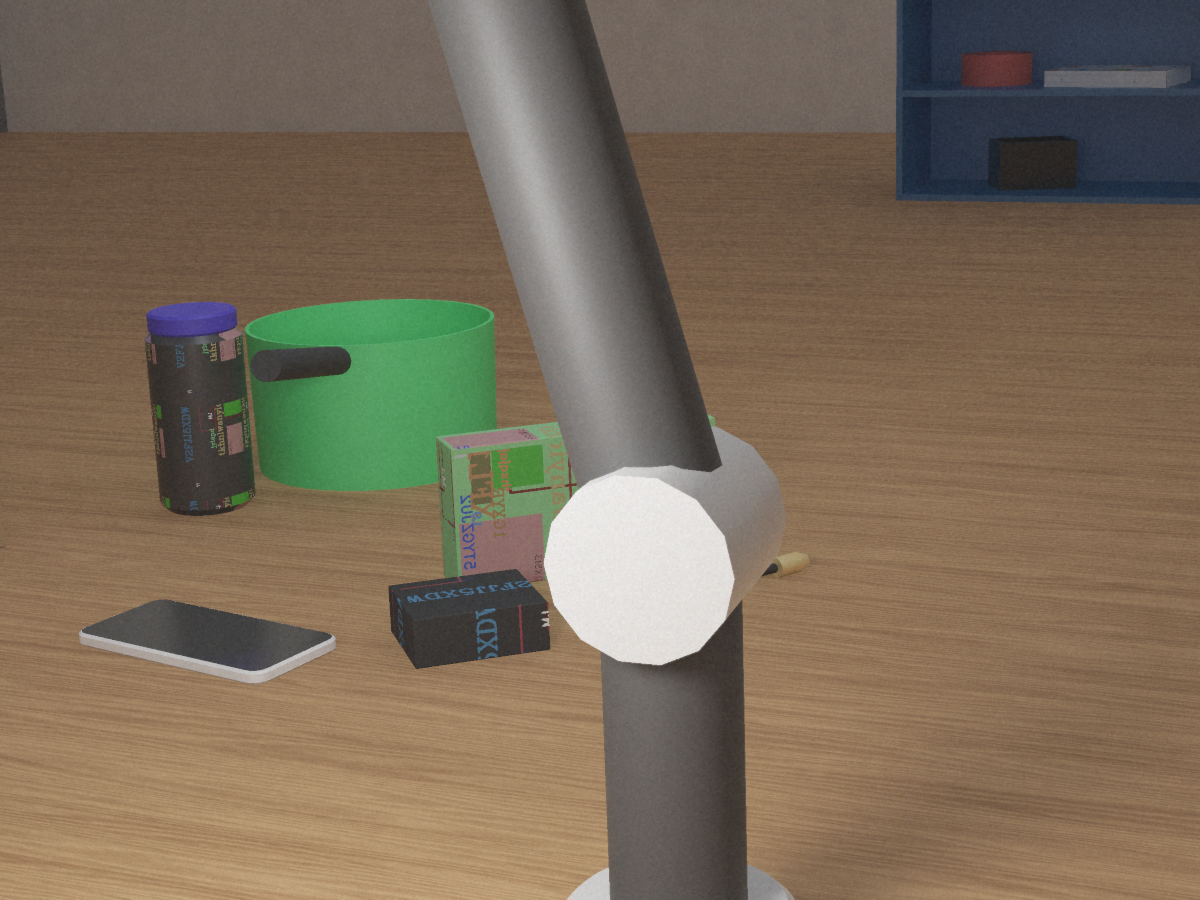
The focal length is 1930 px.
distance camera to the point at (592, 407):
687 millimeters.
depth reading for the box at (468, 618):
1116 millimeters.
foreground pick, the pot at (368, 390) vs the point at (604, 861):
The point at (604, 861).
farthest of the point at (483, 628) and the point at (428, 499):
The point at (428, 499).
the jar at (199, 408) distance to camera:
1415 millimeters.
